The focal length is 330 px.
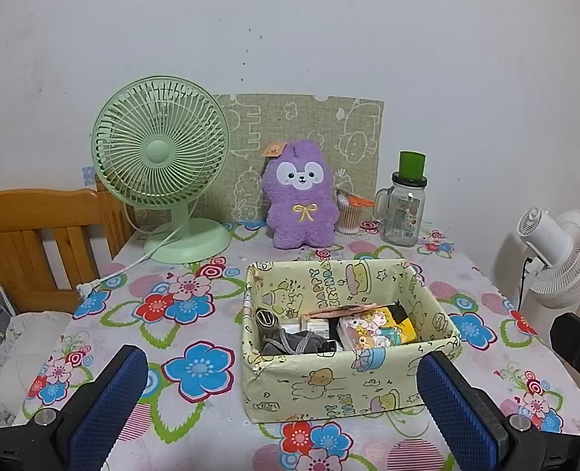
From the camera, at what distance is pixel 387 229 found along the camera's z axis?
63.6cm

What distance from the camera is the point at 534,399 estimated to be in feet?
0.900

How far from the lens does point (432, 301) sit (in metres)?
0.308

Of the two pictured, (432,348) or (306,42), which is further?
(306,42)

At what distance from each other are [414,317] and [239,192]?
1.588 feet

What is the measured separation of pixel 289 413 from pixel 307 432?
1.24 inches

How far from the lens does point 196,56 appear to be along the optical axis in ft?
1.887

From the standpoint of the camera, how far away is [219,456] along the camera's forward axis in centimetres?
24.1

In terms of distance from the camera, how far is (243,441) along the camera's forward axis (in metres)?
0.259

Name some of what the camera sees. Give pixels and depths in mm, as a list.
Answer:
- purple plush bunny (302, 202): 600 mm
- mint-green desk fan (160, 171): 447 mm
- pale yellow cartoon-print box (344, 387): 253 mm
- green lid (412, 166): 581 mm
- flowered tablecloth (192, 420): 275 mm
- pastel sticker pack (364, 335): 312 mm

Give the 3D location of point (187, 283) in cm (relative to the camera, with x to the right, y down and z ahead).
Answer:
(-16.4, 7.5, 50.1)

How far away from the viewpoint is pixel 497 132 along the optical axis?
688mm

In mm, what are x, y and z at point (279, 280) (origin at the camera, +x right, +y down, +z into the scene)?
(-12, 53, 374)

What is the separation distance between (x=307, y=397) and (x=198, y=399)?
0.410 ft

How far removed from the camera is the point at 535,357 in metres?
0.338

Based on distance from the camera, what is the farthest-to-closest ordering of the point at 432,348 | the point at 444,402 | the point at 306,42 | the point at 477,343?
1. the point at 306,42
2. the point at 477,343
3. the point at 432,348
4. the point at 444,402

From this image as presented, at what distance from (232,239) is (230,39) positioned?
417mm

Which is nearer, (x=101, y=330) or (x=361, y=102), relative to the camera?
(x=101, y=330)
